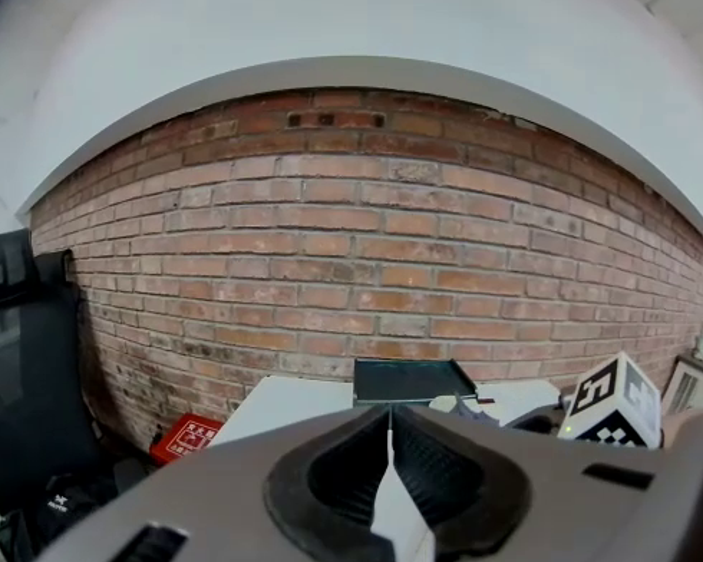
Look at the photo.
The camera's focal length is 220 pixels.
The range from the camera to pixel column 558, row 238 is 16 inches.
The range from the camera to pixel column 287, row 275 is 20 inches.
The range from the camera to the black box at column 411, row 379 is 16 inches.
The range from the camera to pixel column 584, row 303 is 16 inches.
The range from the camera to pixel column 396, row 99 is 17 inches.
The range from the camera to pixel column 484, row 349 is 18 inches.
